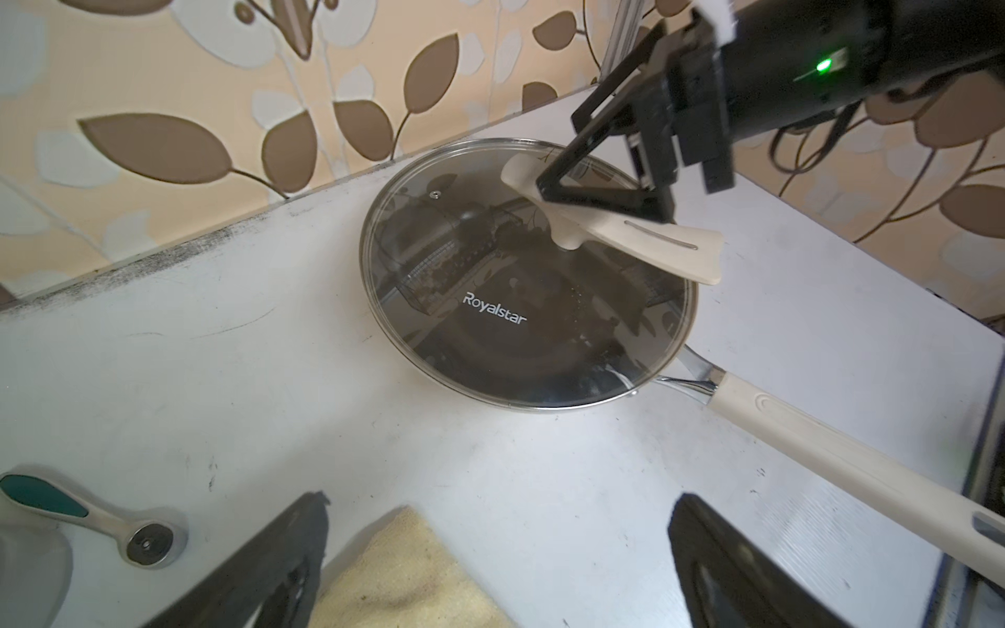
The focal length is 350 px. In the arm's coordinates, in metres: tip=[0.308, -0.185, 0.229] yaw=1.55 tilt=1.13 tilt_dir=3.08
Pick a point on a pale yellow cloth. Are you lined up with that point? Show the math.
Pale yellow cloth: at (406, 585)
Where the gripper would land, going straight down: (473, 568)
Gap right in the image ≈ -0.049 m
Gap up in the image ≈ -0.010 m
Image right, in the arm's axes = (cos(yaw), sin(yaw)) = (cos(1.55), sin(1.55)) = (0.021, 1.000)
Image up, in the arm's axes = (-sin(yaw), cos(yaw)) = (-1.000, 0.021)
Move = gap right × image right + gap up × image up = -0.049 × (0.021, 1.000) + (-0.010) × (-1.000, 0.021) = (0.009, -0.049) m
Target = tip + move = (0.308, -0.185) + (0.009, -0.049) = (0.317, -0.234) m
Distance to move = √(0.009² + (-0.049)²) = 0.050 m
Lined up (within 0.02 m)? 0.050 ≥ 0.02, so no
